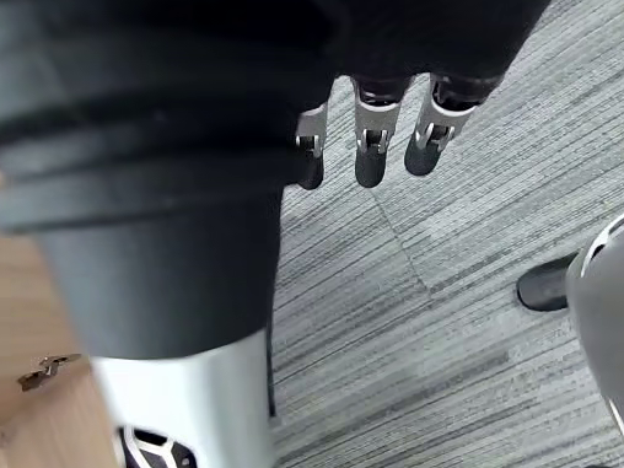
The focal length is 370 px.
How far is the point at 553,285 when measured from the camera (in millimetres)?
460

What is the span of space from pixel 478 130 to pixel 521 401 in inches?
15.28

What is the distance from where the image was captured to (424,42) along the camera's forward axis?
73 mm

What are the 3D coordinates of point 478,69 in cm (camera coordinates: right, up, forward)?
(3.7, 3.6, 8.5)

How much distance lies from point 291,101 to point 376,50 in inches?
0.99

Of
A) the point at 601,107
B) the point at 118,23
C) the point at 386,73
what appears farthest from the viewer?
the point at 601,107

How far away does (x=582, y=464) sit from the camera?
44.7cm

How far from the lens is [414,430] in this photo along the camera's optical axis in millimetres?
527

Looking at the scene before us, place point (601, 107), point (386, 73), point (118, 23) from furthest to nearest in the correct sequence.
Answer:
point (601, 107)
point (386, 73)
point (118, 23)

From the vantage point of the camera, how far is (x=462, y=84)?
116mm

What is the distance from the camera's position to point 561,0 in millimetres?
543

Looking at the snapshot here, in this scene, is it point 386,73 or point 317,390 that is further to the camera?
point 317,390

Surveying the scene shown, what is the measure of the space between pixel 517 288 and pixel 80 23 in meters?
0.559

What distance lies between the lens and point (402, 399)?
21.21 inches

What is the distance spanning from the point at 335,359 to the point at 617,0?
64.6 centimetres

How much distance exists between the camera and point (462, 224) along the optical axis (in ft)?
1.787

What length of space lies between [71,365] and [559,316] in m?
0.764

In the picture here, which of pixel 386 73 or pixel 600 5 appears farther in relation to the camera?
pixel 600 5

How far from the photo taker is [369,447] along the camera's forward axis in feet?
1.795

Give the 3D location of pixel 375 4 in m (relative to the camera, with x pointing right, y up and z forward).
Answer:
(0.010, 0.035, 0.060)

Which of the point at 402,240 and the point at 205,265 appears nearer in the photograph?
the point at 205,265

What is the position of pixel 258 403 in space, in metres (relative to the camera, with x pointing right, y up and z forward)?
(-0.009, -0.028, 0.059)

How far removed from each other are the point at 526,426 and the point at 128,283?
0.591 meters
